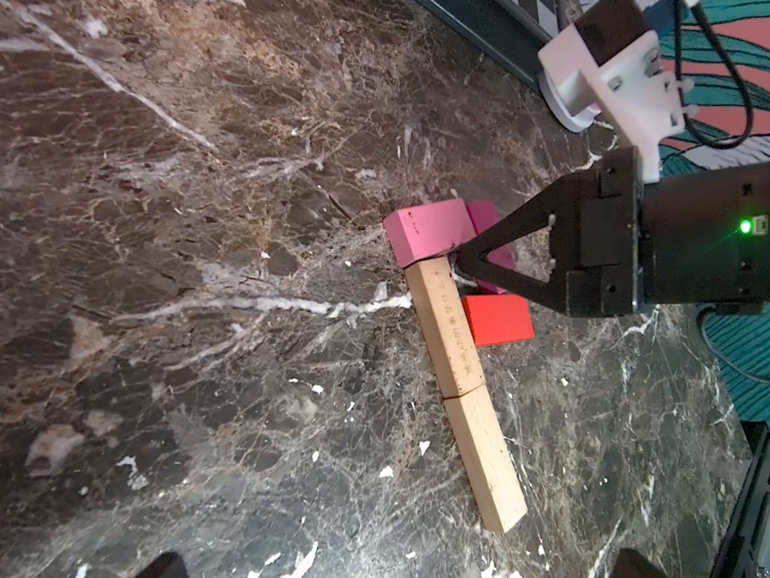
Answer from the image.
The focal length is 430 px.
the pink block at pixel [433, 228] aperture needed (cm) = 3
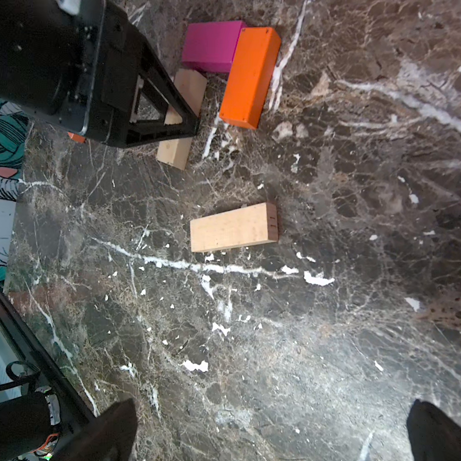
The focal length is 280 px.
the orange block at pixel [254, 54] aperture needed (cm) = 3
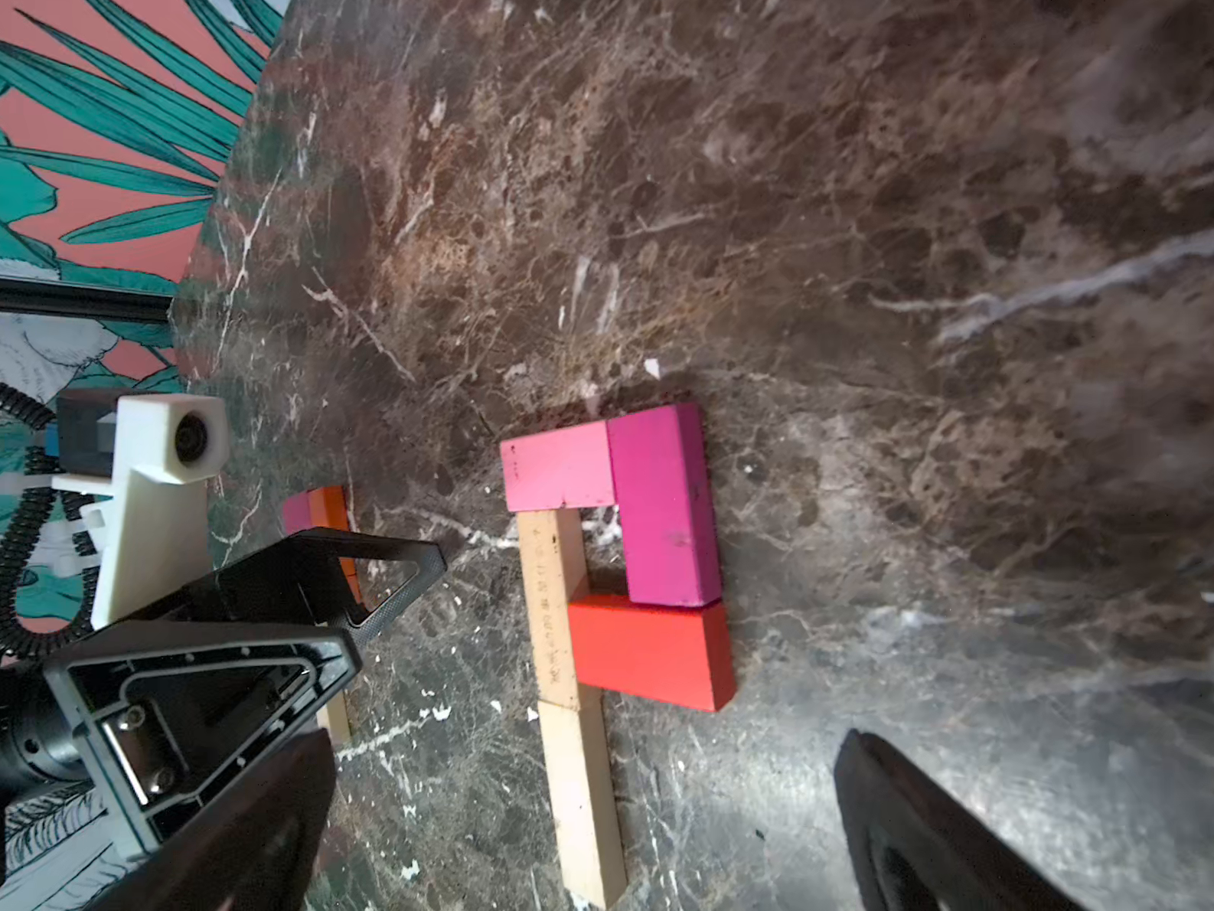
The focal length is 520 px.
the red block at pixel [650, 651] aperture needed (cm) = 3
